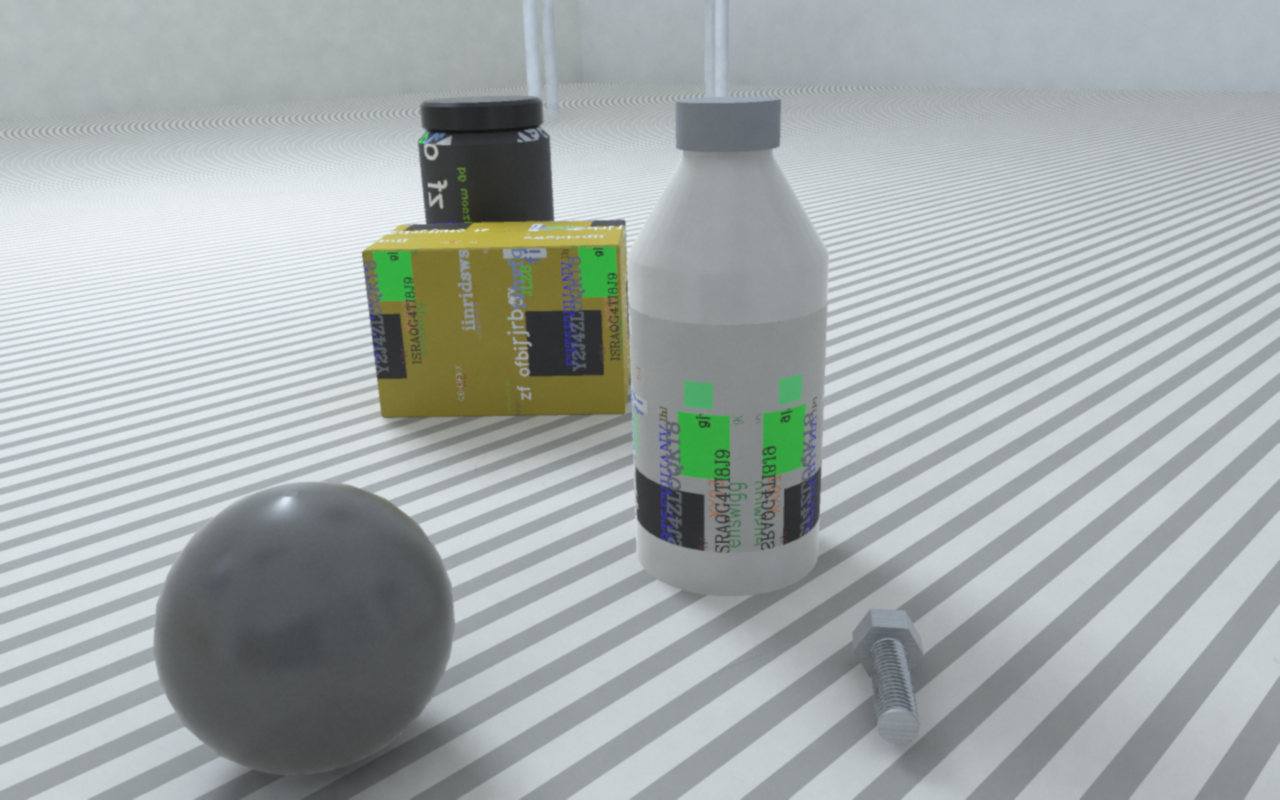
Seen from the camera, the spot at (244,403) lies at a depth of 487 millimeters.
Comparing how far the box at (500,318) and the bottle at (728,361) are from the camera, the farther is the box.
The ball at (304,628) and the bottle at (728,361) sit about 133 millimeters from each other.
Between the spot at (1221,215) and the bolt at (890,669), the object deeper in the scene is the spot at (1221,215).
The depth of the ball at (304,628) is 205 millimeters.
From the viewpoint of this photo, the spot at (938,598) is 303 millimeters away.
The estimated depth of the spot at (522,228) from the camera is 476 millimeters.
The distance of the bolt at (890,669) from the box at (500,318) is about 253 millimeters.
